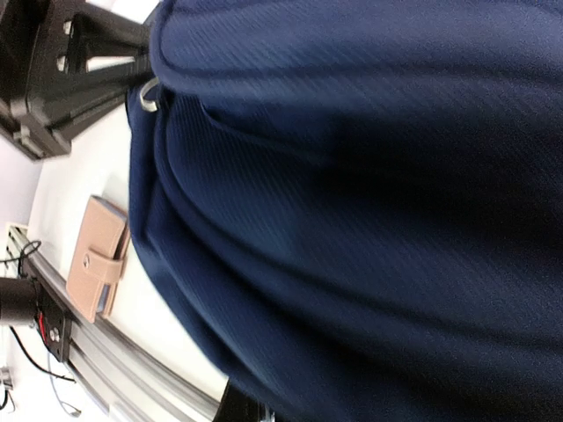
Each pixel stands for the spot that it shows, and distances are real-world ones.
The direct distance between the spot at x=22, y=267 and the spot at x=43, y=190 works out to thirteen centimetres.
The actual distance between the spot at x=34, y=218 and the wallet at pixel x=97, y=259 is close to twenty-eight centimetres.
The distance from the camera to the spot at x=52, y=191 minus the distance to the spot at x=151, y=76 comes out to twenty-three centimetres.
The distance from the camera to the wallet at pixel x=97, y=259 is twenty-three centimetres.
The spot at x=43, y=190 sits thirty-eight centimetres from the camera.
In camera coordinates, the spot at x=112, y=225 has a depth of twenty-four centimetres.
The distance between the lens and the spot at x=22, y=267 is thirty-four centimetres.
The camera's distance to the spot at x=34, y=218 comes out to thirty-nine centimetres.
